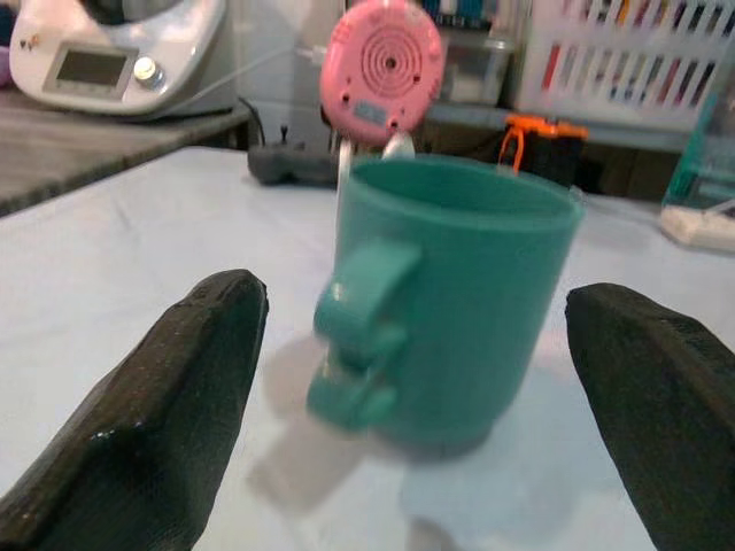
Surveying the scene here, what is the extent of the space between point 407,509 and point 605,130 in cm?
55.2

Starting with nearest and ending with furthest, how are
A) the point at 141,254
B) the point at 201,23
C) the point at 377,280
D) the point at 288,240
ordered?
the point at 377,280
the point at 141,254
the point at 288,240
the point at 201,23

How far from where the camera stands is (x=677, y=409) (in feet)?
0.216

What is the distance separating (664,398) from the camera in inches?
2.70

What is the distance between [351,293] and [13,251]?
0.281m

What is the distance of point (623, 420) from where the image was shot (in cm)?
7.9

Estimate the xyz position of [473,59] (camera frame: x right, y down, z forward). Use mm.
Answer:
(132, -257, 564)

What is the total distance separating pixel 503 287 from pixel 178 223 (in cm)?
29.7

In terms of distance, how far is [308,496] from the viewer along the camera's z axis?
155 mm

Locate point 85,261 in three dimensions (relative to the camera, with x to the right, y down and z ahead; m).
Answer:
(-0.179, -0.005, 0.291)

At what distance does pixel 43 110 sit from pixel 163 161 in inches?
12.02

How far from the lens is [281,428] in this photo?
0.180 meters

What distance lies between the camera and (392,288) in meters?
0.125

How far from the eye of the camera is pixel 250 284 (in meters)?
0.093

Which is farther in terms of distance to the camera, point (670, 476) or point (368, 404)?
point (368, 404)

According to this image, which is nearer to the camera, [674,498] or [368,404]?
[674,498]

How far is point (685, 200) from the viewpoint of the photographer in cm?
50.6

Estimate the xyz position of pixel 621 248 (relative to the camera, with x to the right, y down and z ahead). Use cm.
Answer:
(23.5, -1.8, 42.1)

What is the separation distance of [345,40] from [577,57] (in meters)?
0.267

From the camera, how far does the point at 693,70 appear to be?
0.523 meters

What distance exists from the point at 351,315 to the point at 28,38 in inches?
32.53

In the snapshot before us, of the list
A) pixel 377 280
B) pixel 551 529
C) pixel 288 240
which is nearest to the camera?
pixel 377 280
